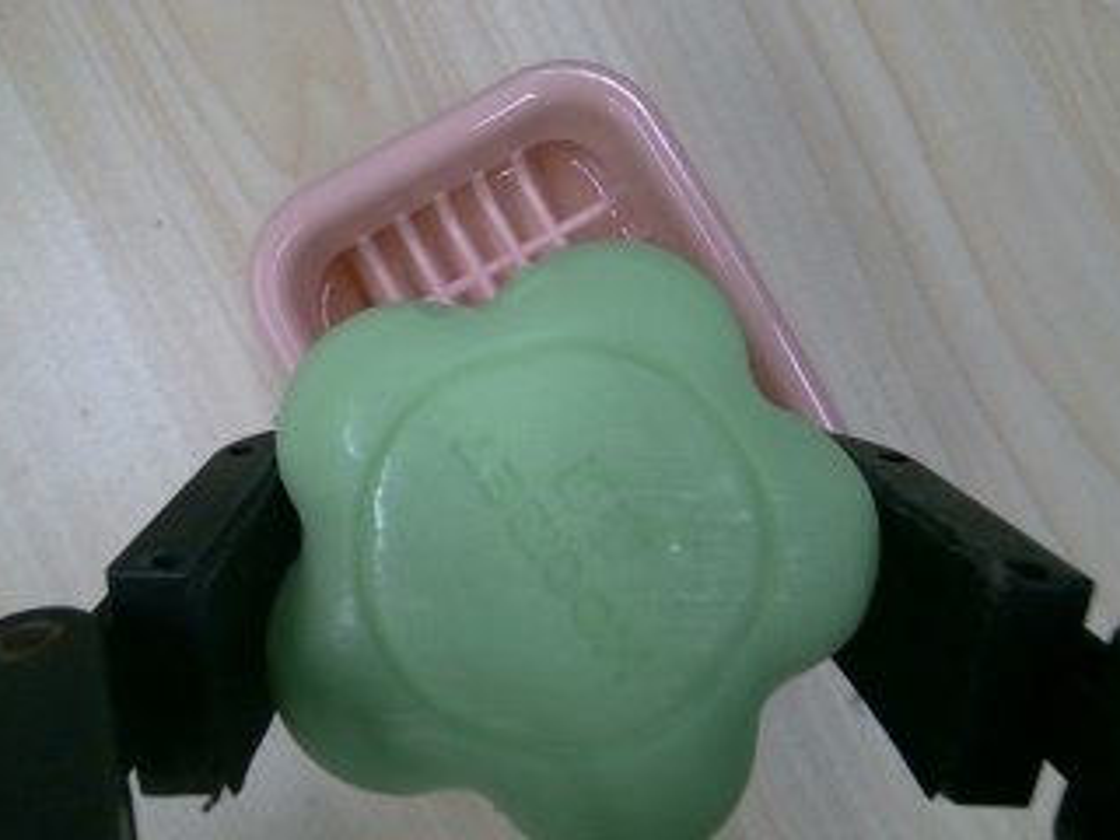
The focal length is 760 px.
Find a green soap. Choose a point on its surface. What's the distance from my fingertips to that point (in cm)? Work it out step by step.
Where the fingertips would meet: at (538, 463), depth ≈ 11.2 cm
Green soap: at (586, 565), depth ≈ 6.9 cm
Forward = object depth - fingertip depth = 6.9 - 11.2 = -4.3 cm
Right of the fingertips ≈ 0.1 cm
Down from the fingertips ≈ 0.7 cm
Total distance = sqrt(forward^2 + right^2 + down^2) = sqrt((-4.3)^2 + 0.1^2 + 0.7^2) = 4.4 cm
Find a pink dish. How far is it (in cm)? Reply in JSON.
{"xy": [547, 166], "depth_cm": 15.2}
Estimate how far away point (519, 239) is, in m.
0.16
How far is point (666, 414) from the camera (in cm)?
7.1
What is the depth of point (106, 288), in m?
0.17
